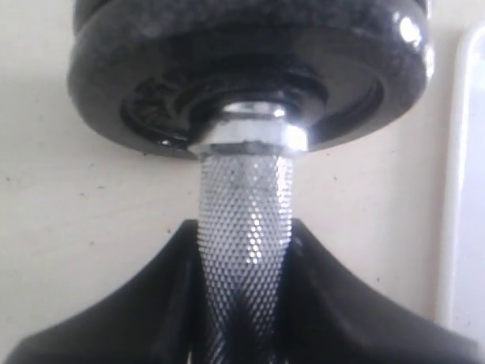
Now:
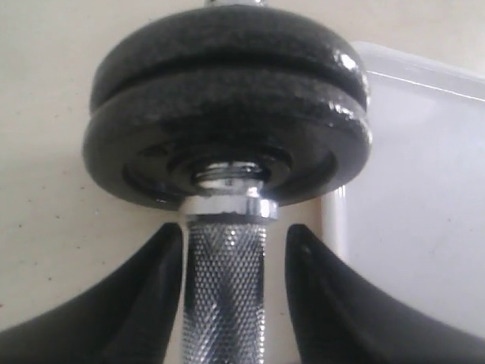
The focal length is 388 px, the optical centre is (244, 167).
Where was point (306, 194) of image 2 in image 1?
moved
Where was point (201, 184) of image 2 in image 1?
moved
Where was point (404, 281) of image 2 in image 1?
out of view
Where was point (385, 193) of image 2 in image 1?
[483, 185]
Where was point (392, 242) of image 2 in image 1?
[484, 233]
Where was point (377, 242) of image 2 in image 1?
[472, 230]
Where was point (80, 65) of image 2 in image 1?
hidden
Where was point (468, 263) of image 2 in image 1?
out of view
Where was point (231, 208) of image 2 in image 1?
moved
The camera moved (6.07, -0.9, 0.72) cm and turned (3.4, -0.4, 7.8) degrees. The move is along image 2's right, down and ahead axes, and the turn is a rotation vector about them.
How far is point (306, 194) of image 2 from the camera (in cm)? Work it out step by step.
Same point in image 1: it moved, so can't triangulate
Depth by eye ≈ 13.4 cm
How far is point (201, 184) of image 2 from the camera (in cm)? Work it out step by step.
Same point in image 1: it moved, so can't triangulate
Depth by eye ≈ 10.7 cm
